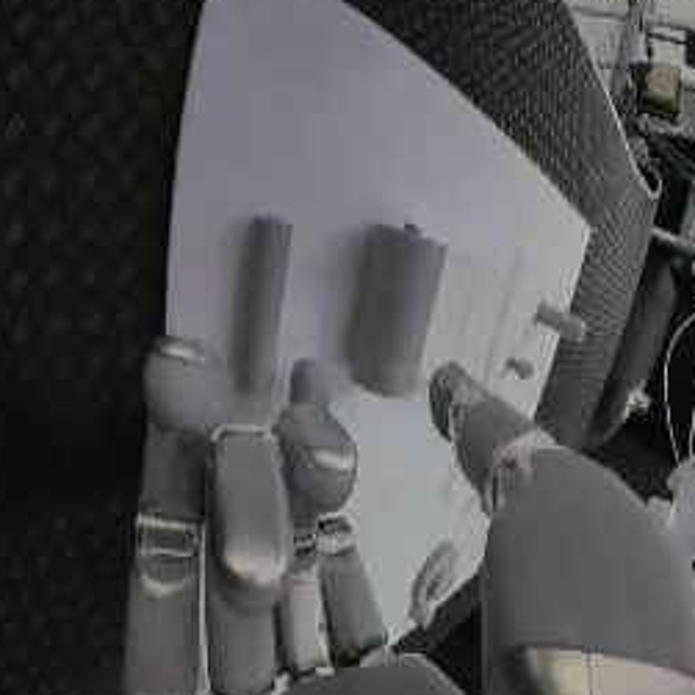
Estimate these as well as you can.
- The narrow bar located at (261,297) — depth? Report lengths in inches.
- About 5.4 in from the camera.
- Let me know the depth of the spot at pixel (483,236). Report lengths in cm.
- 22.2 cm or so.
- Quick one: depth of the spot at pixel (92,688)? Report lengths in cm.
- Its depth is about 13.4 cm.
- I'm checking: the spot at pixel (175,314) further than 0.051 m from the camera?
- Yes
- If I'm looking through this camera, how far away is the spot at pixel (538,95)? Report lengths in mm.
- I'd estimate 221 mm.
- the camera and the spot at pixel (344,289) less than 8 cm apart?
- No
